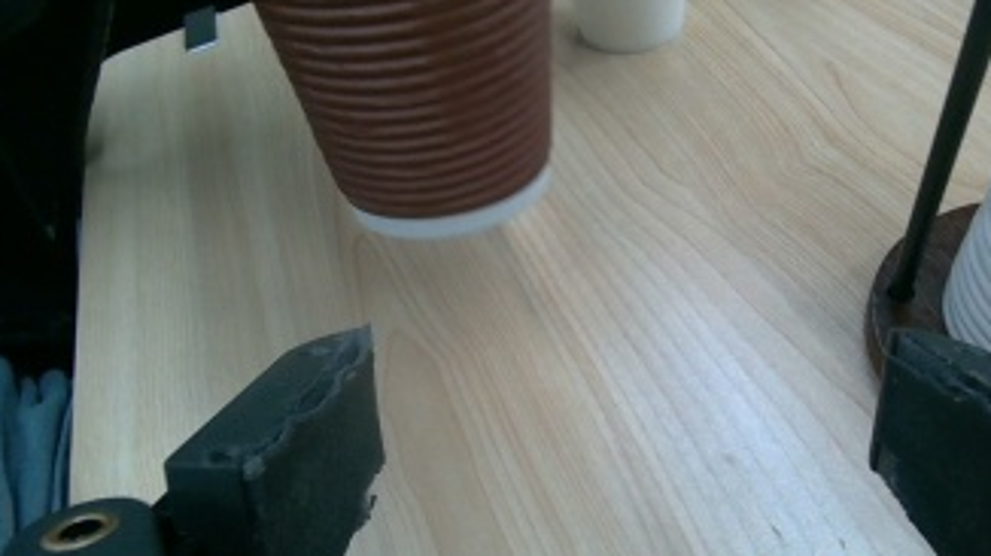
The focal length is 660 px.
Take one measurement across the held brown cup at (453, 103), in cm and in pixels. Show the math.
True size ≈ 6.4 cm
Endpoints: (299, 103), (551, 103)
Apparent size = 551 − 299 = 252 px
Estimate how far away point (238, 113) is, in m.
0.356
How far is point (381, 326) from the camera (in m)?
0.252
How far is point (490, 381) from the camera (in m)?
0.230
